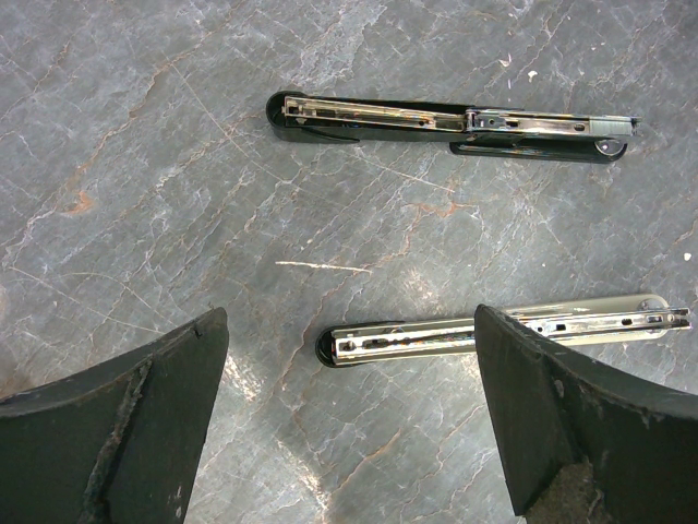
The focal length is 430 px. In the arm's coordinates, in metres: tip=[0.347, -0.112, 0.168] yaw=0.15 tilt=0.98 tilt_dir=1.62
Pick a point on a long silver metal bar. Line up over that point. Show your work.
Long silver metal bar: pixel (636, 317)
Going straight down, the gripper lands at: (319, 313)
Gap right in the picture: about 0.236 m
Gap up in the picture: about -0.004 m
Picture right, in the arm's axes = (cos(yaw), sin(yaw)) = (cos(0.15), sin(0.15)) = (0.989, 0.149)
Picture up, in the arm's axes = (-sin(yaw), cos(yaw)) = (-0.149, 0.989)
Move = gap right * picture right + gap up * picture up = 0.236 * (0.989, 0.149) + (-0.004) * (-0.149, 0.989) = (0.234, 0.031) m
Goal = tip + move = (0.347, -0.112) + (0.234, 0.031) = (0.581, -0.081) m
Distance to move = sqrt(0.234^2 + 0.031^2) = 0.236 m
Lined up before the move (within 0.02 m)? 0.236 >= 0.02, so no
